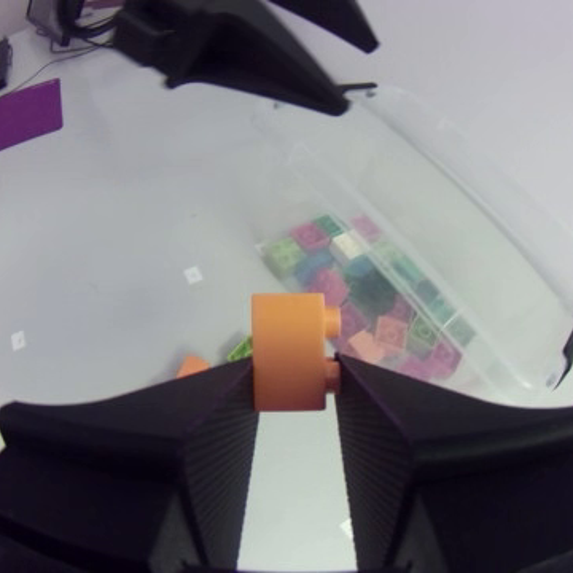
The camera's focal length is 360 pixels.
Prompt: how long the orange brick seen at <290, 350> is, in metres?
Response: Estimated 0.031 m.

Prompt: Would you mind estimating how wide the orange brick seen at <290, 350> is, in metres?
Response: My estimate is 0.020 m.

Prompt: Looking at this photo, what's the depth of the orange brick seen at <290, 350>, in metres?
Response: Maybe 0.092 m.

